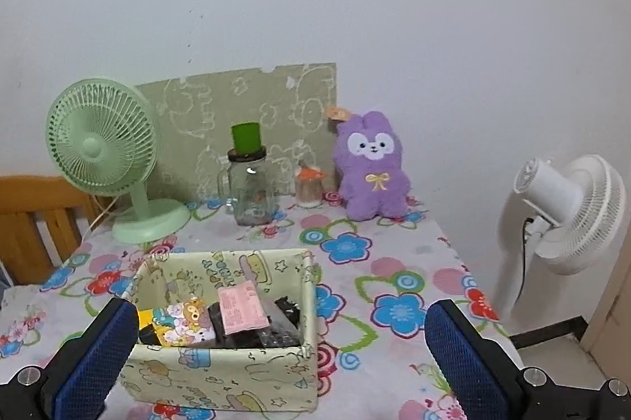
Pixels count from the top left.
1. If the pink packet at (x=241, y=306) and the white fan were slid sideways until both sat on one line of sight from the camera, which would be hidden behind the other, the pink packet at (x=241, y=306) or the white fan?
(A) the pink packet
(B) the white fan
B
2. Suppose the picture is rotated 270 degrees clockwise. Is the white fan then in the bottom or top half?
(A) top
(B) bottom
A
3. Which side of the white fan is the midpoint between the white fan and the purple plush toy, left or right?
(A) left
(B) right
A
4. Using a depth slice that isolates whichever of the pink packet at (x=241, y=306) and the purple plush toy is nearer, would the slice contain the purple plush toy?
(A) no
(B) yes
A
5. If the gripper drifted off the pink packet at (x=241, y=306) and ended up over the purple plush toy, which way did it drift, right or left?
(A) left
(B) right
B
